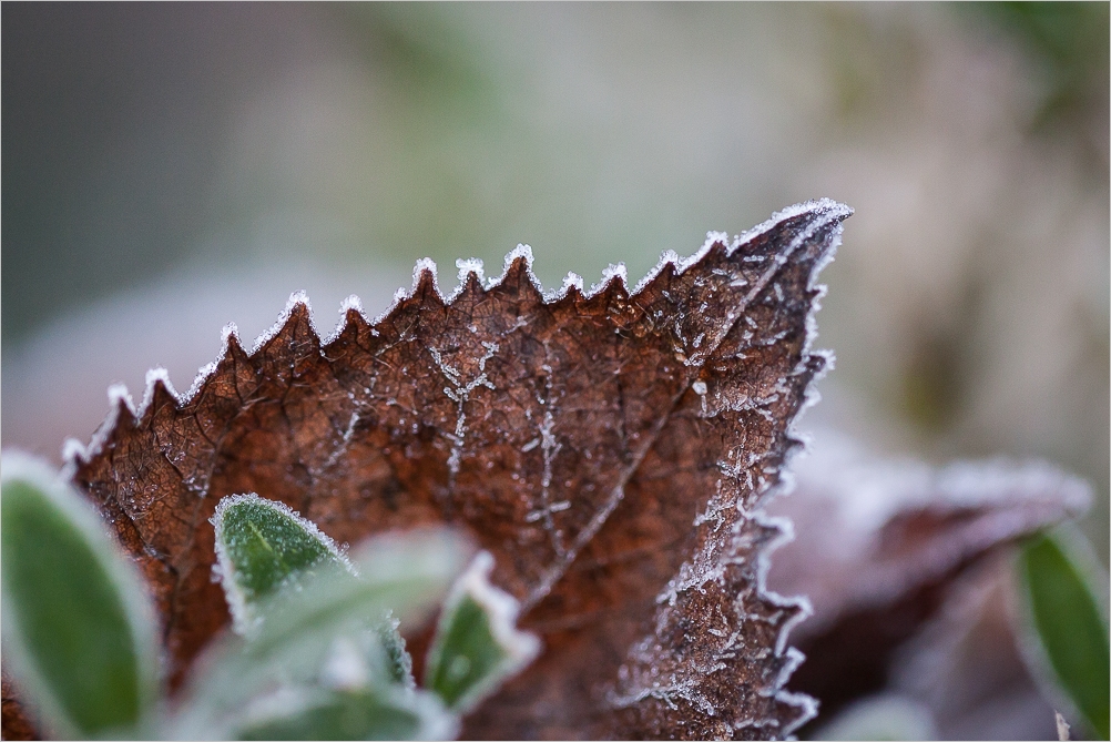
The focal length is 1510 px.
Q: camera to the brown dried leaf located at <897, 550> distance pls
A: Approximately 4 inches
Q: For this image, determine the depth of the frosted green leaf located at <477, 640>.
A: Approximately 3 inches
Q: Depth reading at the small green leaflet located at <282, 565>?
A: Approximately 3 inches
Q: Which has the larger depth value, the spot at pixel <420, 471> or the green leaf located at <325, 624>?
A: The spot at pixel <420, 471>
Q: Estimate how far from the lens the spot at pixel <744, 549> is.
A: Approximately 3 inches
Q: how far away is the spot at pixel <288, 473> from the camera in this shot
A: Approximately 3 inches
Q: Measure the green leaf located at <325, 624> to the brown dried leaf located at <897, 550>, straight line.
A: Approximately 2 inches
